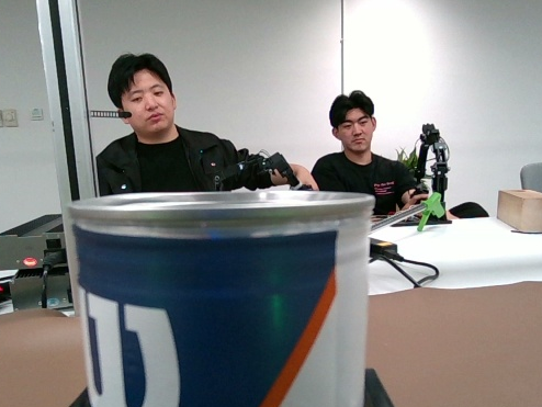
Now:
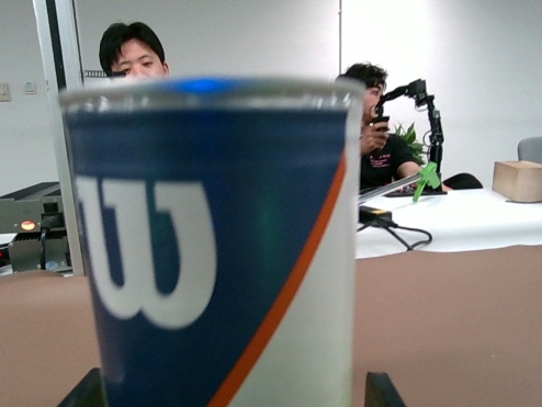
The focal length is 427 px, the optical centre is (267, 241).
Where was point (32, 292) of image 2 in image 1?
[32, 333]
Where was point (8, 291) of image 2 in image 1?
[8, 331]
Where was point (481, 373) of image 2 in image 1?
out of view
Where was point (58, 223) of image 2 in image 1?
[60, 259]
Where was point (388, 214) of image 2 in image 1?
[394, 246]
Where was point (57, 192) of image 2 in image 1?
[60, 228]
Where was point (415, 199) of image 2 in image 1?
[419, 228]
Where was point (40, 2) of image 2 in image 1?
[48, 46]
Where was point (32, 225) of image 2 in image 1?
[34, 261]
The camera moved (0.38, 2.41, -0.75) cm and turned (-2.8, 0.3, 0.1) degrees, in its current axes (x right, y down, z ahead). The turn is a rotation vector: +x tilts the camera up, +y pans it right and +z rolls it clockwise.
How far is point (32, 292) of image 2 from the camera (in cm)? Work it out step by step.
Same point in image 1: (32, 333)
Lens distortion: small
With the camera's turn undone = (32, 333) rotated by (2.8, -0.3, -0.1) degrees = (31, 312)
Disparity in y = 312 - 292 = 20 px
Pixels from centre = 312 - 241 = 71 px
Depth = (focal length * move down - pixels from centre * move ahead) / disparity = (427 * 2.41 - 71 * (-0.75)) / 20 = (1029.07 - (-53.25)) / 20 = 1082.32 / 20 = 54.1 cm
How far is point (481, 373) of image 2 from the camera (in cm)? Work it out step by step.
Same point in image 1: out of view, so can't triangulate
Estimated depth ≈ 35.0 cm
